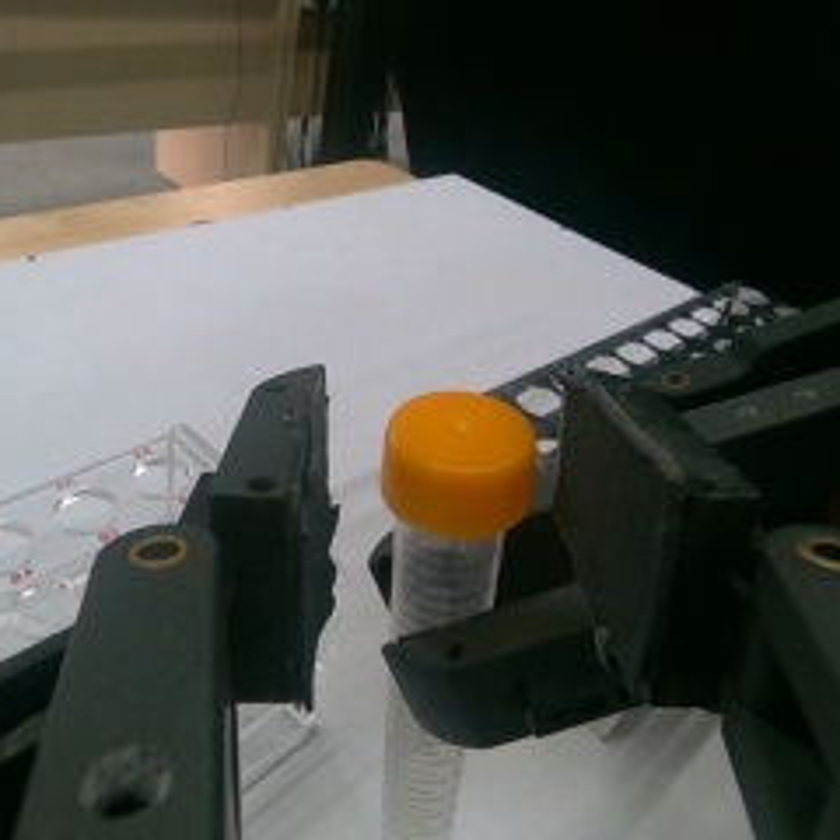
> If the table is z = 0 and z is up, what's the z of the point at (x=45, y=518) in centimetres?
6.9 centimeters.
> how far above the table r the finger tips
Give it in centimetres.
15.3 centimeters.
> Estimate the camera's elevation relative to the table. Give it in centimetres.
22.3 centimeters.
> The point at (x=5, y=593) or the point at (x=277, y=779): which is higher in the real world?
The point at (x=5, y=593).
